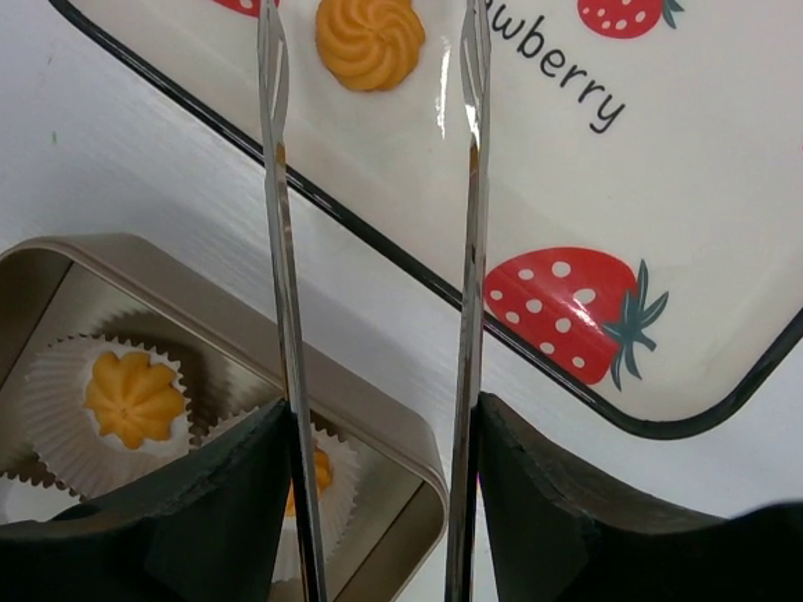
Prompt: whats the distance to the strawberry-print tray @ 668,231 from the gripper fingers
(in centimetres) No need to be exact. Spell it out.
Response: seventeen centimetres

